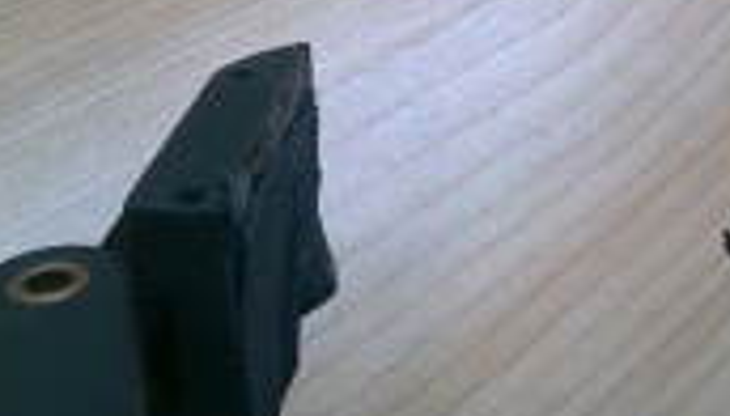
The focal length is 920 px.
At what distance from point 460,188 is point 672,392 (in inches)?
1.95

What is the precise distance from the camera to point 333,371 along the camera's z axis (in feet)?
0.48

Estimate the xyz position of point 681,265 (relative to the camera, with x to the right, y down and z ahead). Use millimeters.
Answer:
(57, 10, 163)

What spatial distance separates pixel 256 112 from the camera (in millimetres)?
88

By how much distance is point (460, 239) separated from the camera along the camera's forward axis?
0.16 m

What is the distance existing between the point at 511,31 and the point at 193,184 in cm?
11.0

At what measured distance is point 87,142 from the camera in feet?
0.49

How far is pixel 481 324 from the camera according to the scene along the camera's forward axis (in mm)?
153

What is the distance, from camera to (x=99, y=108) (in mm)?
152

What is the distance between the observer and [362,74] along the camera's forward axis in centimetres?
16.3

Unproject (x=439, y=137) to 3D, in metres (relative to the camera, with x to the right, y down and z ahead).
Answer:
(0.013, -0.012, 0.162)

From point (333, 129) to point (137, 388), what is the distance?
0.327 ft

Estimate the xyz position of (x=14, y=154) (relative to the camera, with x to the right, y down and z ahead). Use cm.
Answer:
(-5.4, -0.9, 14.8)

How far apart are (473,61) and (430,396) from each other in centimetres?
6.1

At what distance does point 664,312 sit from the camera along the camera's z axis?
16.0cm

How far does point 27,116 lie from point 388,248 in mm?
61

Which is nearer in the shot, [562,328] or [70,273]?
[70,273]

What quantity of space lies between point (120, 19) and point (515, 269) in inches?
3.12

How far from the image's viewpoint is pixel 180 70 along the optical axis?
157 millimetres

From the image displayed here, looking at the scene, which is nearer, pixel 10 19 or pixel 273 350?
pixel 273 350
